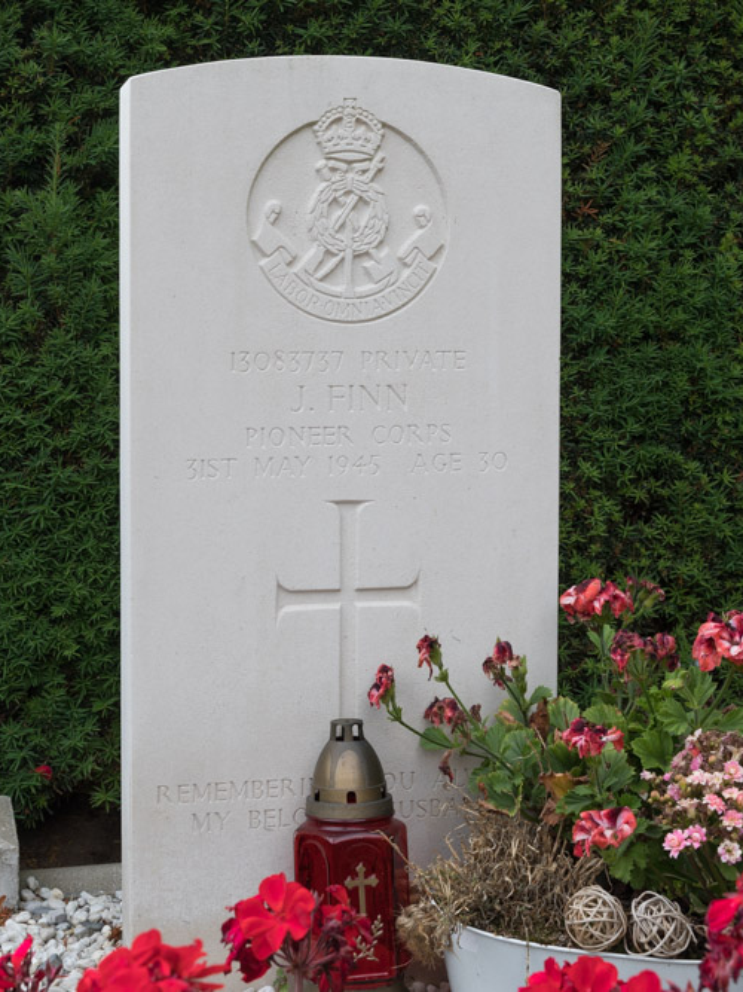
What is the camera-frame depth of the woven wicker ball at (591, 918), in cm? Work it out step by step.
Edge pixels: (595, 884), (595, 952)
Physical size across the line of sight ≈ 11.2 cm
Size in pixels = 952 - 884 = 68 px
Focal length ≈ 1370 px
Depth = focal length × physical size / size in pixels = 1370 × 11.2 / 68 = 225.6 cm
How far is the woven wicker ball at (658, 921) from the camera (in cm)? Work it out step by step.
Edge pixels: (656, 892), (656, 957)
Physical size across the line of sight ≈ 10.8 cm
Size in pixels = 957 - 892 = 65 px
Depth = focal length × physical size / size in pixels = 1370 × 10.8 / 65 = 227.6 cm
